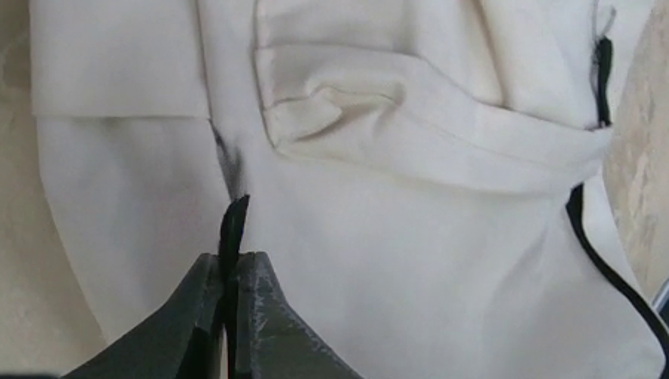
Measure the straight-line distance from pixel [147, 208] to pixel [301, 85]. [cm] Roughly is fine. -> 7 cm
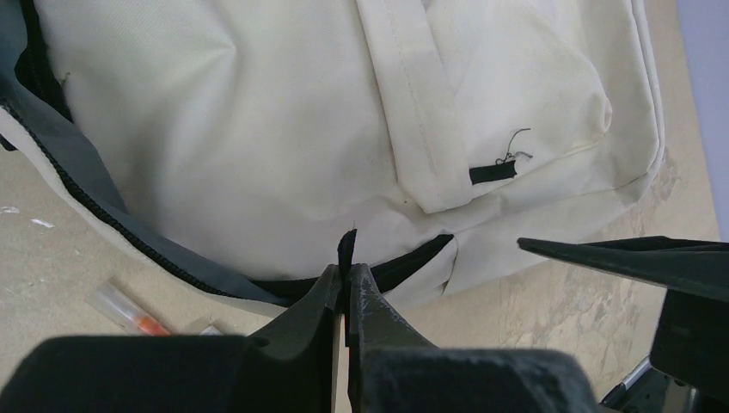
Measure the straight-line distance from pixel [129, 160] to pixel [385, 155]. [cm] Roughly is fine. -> 13 cm
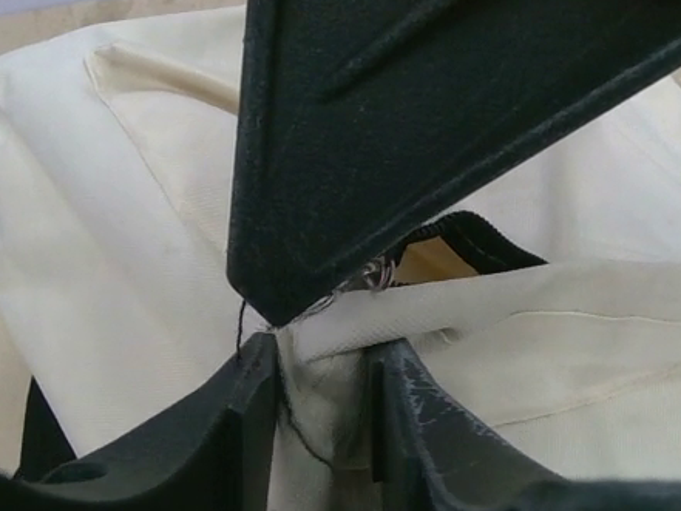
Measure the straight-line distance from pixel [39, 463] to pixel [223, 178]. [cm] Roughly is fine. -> 18 cm
